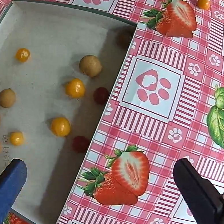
The shallow white tray at (35, 10) lies at roughly 22.8 cm from the camera.
The range from the camera to pixel (61, 221) is 21.3 cm.
Taking depth into account, pixel (76, 93) and pixel (125, 72) are 7.0 cm apart.
In this image, the depth of pixel (85, 121) is roughly 21.9 cm.
